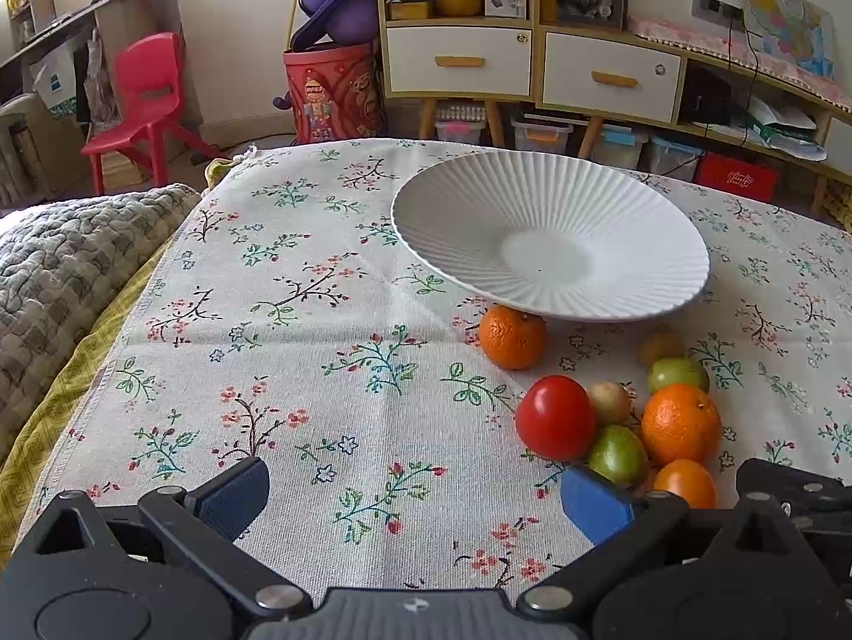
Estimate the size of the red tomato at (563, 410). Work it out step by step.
Physical size ≈ 3.6 cm
Opposite edges: (536, 453), (580, 386)
Size in pixels = √((580 − 536)² + (453 − 386)²) = 80 px
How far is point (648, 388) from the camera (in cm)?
22.3
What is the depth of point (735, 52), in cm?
77.9
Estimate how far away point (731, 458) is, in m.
0.191
